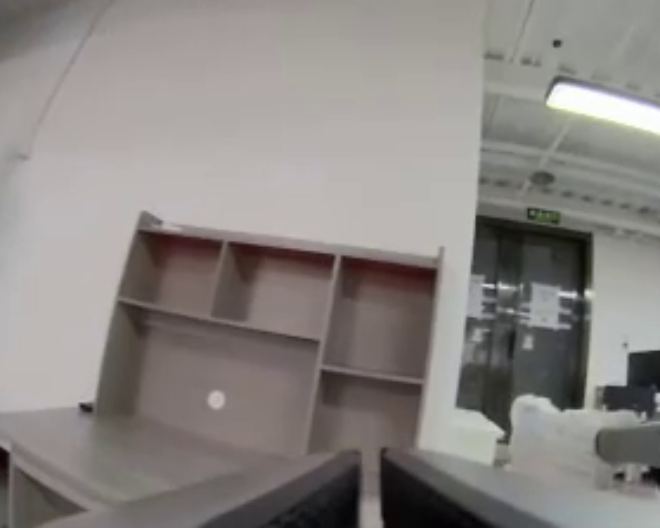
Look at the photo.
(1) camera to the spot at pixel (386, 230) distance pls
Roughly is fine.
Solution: 100 cm
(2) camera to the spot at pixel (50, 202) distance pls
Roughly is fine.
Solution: 128 cm
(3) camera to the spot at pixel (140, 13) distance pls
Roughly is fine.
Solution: 153 cm
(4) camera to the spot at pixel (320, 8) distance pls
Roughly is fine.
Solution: 130 cm
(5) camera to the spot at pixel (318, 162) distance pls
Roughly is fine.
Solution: 110 cm
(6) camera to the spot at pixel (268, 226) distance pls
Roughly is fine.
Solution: 107 cm
